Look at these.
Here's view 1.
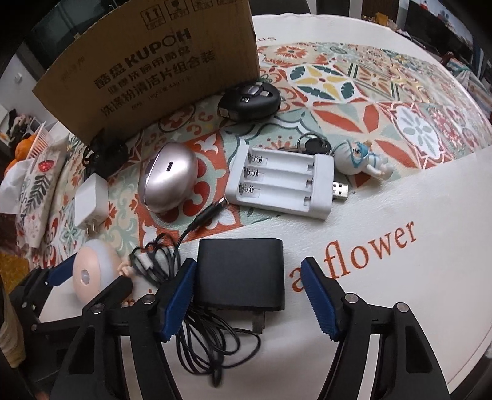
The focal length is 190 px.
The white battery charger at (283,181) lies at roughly 5 inches from the camera.
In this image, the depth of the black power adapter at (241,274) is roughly 4 inches.
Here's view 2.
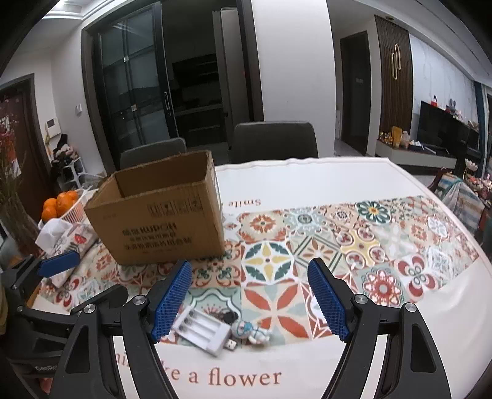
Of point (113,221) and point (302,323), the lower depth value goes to point (302,323).
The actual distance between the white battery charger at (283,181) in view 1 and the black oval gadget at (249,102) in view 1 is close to 3 inches.
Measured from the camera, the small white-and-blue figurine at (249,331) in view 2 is 7 inches away.
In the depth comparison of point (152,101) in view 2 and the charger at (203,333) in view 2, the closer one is the charger at (203,333) in view 2.
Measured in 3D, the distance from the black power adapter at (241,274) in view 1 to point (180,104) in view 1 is 7 inches.
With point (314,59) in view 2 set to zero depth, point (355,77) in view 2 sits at 46 inches.
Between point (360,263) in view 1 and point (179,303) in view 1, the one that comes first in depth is point (179,303) in view 1.
